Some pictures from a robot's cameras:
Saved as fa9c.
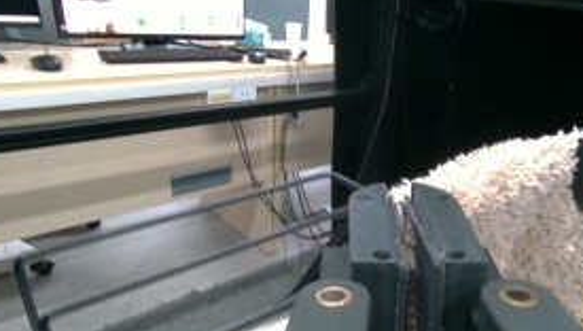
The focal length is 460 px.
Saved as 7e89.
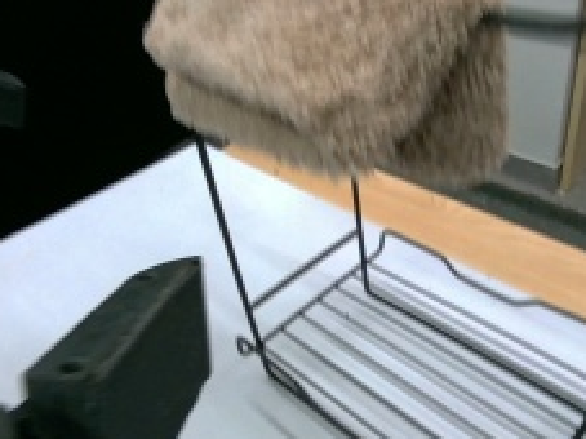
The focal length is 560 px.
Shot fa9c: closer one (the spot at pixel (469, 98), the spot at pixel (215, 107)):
The spot at pixel (215, 107)
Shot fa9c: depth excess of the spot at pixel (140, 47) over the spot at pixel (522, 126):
0.39 m
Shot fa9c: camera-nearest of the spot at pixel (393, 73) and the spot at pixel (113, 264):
The spot at pixel (393, 73)
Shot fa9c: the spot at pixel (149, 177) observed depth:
1.48 m
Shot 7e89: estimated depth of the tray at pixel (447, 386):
0.36 m
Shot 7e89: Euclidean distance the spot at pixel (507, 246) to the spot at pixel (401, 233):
0.10 m
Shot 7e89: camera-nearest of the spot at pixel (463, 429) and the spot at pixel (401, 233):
The spot at pixel (463, 429)
